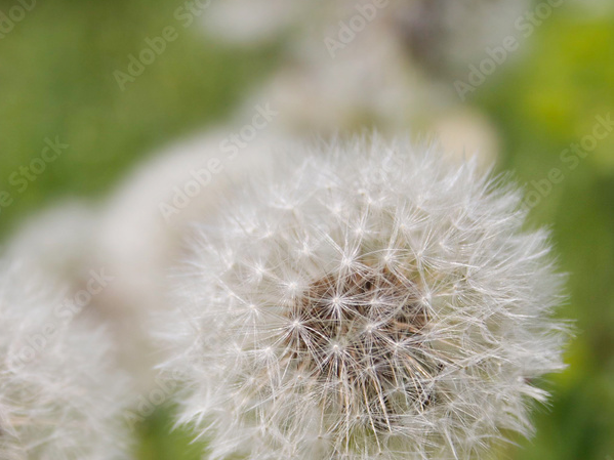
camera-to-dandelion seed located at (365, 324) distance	0.152 meters
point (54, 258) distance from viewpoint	0.226 meters
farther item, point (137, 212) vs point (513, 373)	Point (137, 212)
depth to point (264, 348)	0.154 meters
